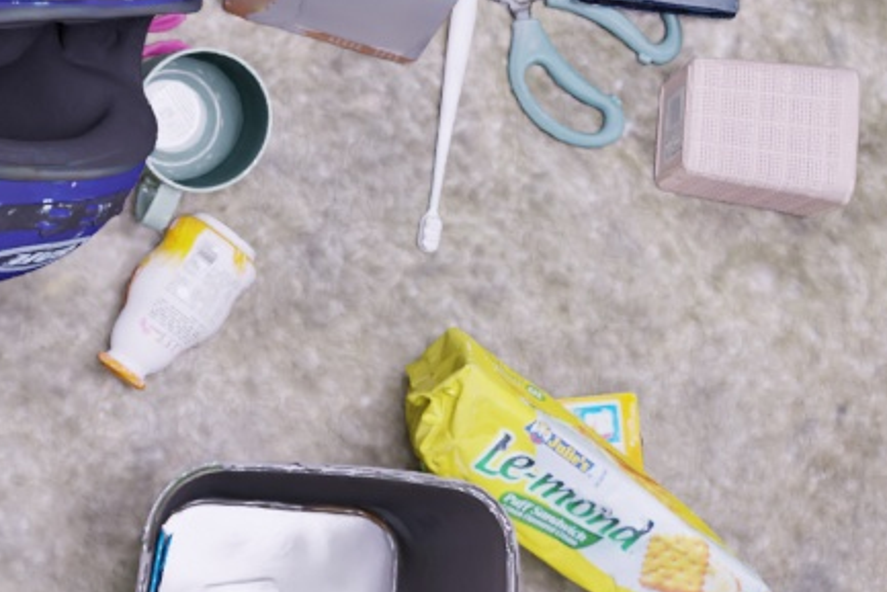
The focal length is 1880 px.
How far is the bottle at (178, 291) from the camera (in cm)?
113.5
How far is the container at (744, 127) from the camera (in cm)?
122.8
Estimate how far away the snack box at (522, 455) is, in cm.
118.2
